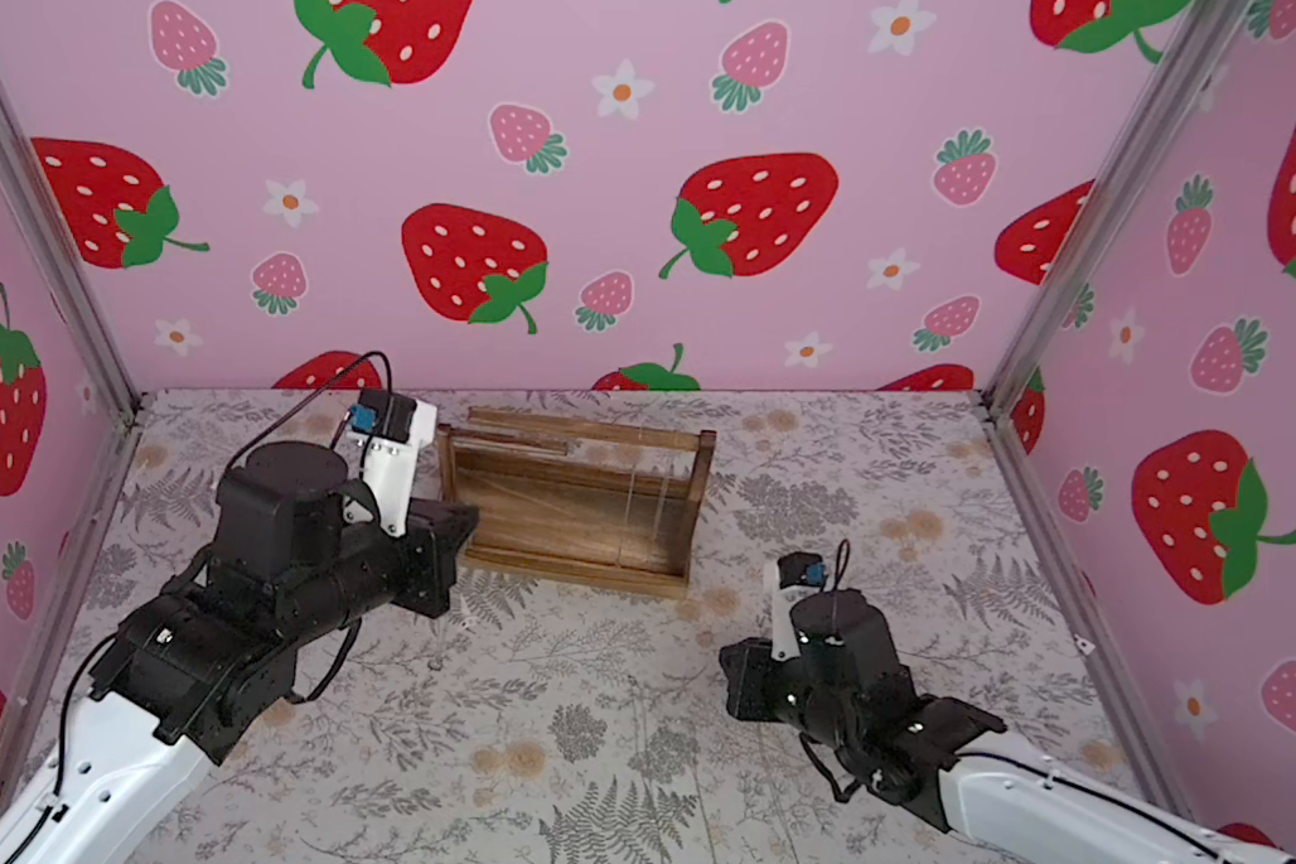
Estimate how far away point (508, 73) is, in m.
0.949
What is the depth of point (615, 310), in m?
1.182
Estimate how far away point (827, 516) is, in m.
1.114
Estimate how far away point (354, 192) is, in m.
1.050
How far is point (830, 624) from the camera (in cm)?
66.6
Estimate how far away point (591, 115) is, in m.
0.974
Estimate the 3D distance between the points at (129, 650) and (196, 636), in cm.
3.5
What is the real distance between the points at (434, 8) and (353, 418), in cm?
52.3
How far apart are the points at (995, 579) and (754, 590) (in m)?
0.284
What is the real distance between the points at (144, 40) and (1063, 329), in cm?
110.9
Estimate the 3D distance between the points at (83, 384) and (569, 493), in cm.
64.3
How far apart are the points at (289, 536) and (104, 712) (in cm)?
12.7
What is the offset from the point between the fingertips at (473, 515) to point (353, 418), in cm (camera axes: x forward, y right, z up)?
-11.9, -7.0, 6.5
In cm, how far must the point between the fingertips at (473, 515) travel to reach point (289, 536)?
21.4
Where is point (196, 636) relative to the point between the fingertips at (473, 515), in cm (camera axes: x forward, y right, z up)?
-21.2, -13.7, -5.7
